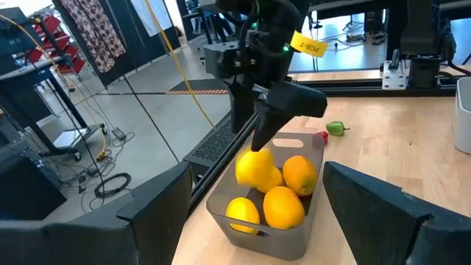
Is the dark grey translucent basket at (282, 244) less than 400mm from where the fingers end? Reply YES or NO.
YES

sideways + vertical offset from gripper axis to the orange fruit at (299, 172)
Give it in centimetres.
In the gripper frame, pointing the fingers straight at the orange fruit at (299, 172) calls for a shift of 8.7cm to the right and 12.8cm down.

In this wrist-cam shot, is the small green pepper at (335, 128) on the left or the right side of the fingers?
I'm going with right.

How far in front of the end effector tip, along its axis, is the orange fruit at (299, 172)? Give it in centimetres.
Still 23.6cm.

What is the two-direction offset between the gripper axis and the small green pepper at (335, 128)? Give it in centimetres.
It's 19.8cm to the right and 10.5cm down in the gripper's frame.

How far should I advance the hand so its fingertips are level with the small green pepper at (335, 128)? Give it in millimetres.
About 386mm.

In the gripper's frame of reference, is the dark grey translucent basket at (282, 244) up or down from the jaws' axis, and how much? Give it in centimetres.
It's 17.4cm down in the gripper's frame.

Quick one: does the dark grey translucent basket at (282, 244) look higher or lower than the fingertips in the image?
The dark grey translucent basket at (282, 244) is lower in the image.

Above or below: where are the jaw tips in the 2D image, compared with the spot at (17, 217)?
The jaw tips appear above the spot at (17, 217) in the 2D image.

